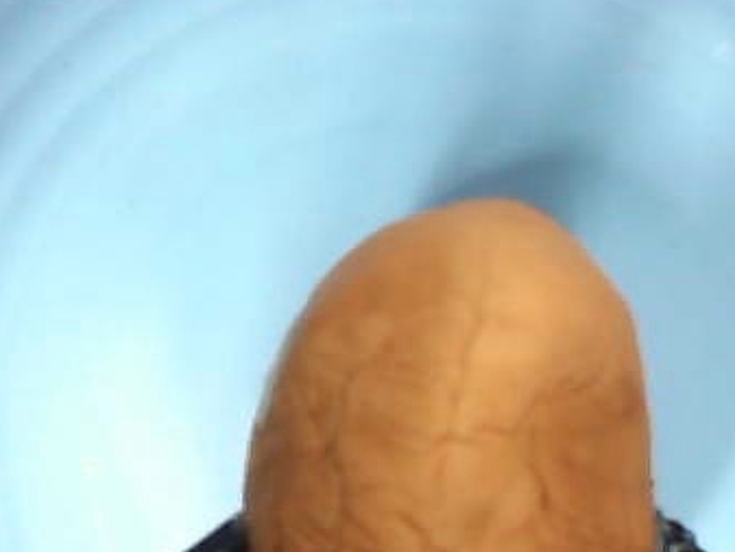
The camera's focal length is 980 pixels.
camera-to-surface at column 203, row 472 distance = 171 mm.
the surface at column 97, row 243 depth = 167 mm.
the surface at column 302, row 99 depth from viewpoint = 161 mm.
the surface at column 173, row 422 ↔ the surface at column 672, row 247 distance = 89 mm.
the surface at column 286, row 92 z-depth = 161 mm.
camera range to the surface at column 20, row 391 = 171 mm.
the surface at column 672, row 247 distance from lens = 157 mm.
